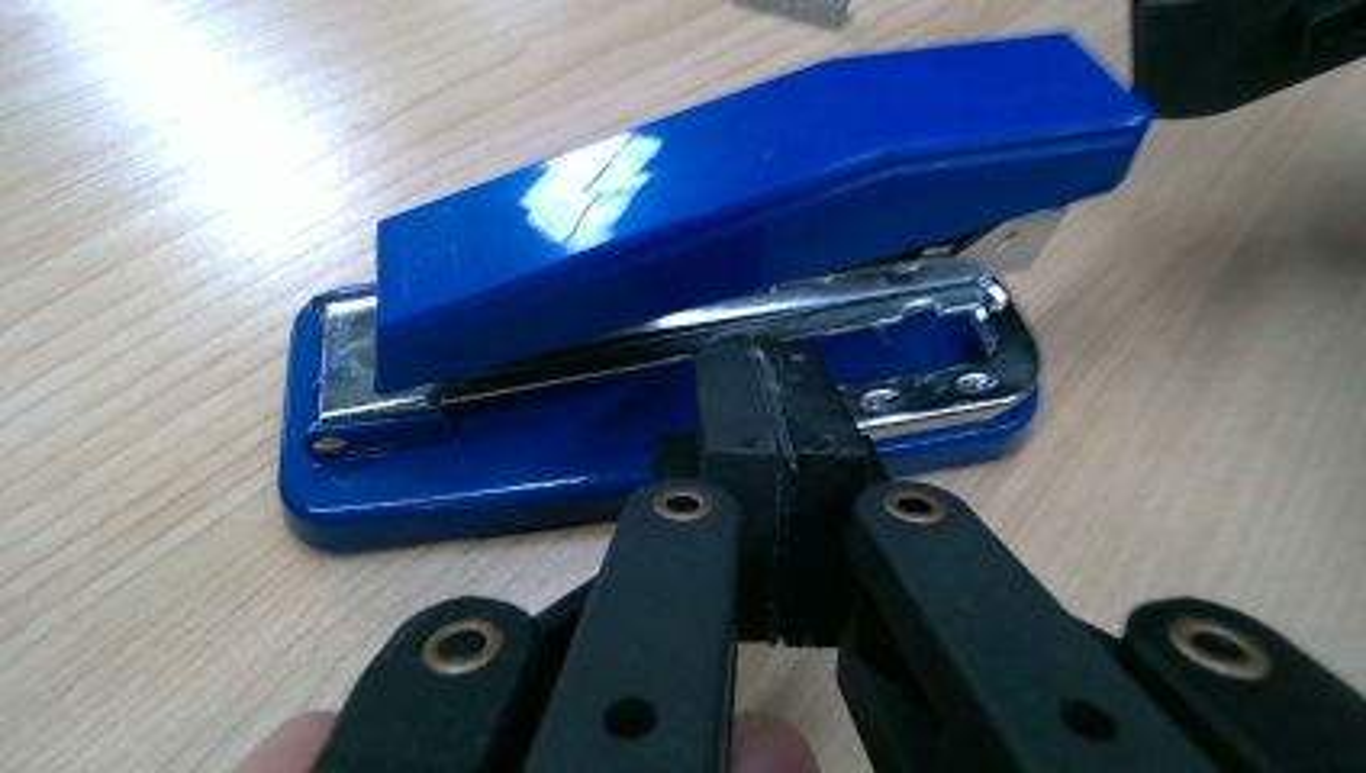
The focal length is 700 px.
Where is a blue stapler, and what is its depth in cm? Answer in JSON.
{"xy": [810, 214], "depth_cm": 9.1}
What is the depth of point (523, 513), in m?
0.111
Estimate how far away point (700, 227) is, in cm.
9.0
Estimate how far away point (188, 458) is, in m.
0.118
